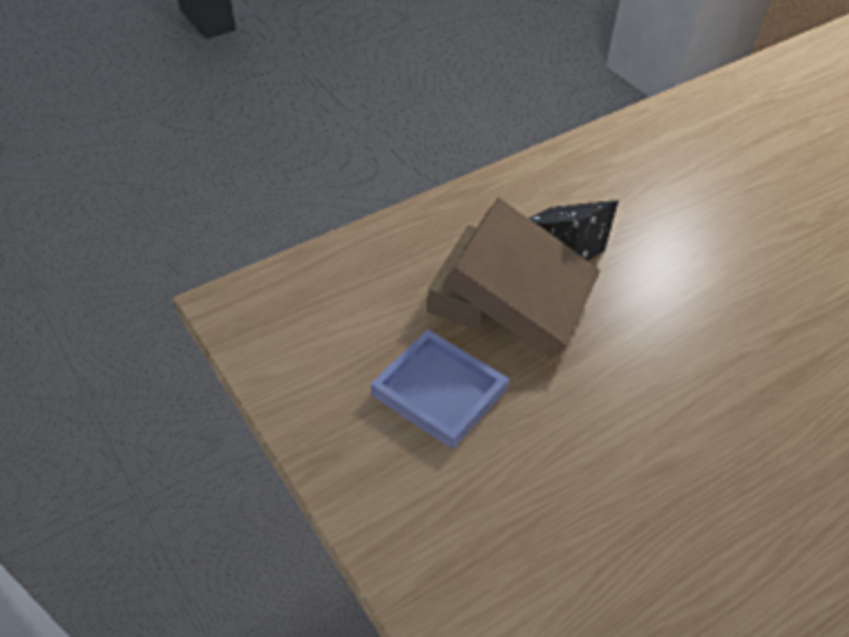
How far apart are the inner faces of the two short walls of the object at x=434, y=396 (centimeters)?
9.1
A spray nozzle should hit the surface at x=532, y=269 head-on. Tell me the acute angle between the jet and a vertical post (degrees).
24
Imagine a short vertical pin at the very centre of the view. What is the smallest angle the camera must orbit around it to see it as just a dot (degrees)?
42
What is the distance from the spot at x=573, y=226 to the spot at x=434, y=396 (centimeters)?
25.8
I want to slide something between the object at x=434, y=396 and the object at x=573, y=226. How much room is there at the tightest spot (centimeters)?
19.0
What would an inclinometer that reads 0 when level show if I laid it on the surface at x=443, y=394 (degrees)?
0
